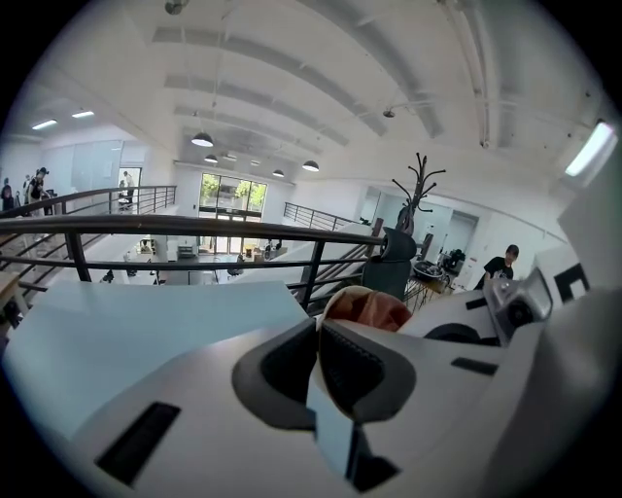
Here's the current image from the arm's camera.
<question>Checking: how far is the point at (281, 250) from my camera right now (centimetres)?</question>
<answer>702.5</answer>
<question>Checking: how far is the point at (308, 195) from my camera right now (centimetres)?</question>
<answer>659.4</answer>
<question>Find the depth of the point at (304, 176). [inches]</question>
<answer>261.5</answer>
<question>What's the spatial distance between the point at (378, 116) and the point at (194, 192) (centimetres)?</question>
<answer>776.0</answer>
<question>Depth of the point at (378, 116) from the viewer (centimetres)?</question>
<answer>274.6</answer>
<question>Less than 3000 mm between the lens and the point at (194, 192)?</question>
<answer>no</answer>
